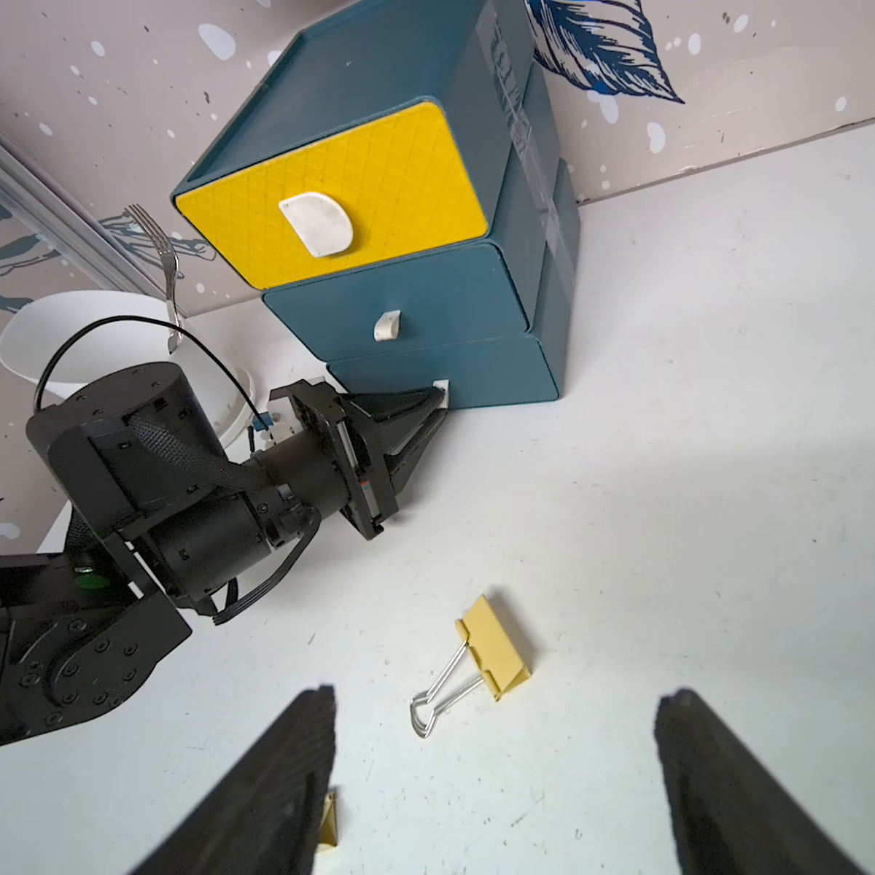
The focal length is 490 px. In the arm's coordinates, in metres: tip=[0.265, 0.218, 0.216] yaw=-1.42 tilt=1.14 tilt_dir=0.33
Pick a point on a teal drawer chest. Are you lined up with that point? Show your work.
Teal drawer chest: pixel (395, 356)
Where the gripper would land, going straight down: (638, 788)
Offset right in the image ≈ -0.130 m
Offset up in the image ≈ 0.254 m
Image right, in the arm's axes = (cos(yaw), sin(yaw)) = (cos(-1.42), sin(-1.42)) = (0.150, -0.989)
Image up, in the arm's axes = (-sin(yaw), cos(yaw)) = (0.989, 0.150)
Move = offset right · image right + offset up · image up = -0.130 · (0.150, -0.989) + 0.254 · (0.989, 0.150) = (0.232, 0.167) m
Target = tip + move = (0.265, 0.218) + (0.232, 0.167) = (0.497, 0.385) m
Length of the move = √(0.232² + 0.167²) = 0.286 m
Lined up (within 0.02 m)? 0.286 ≥ 0.02, so no
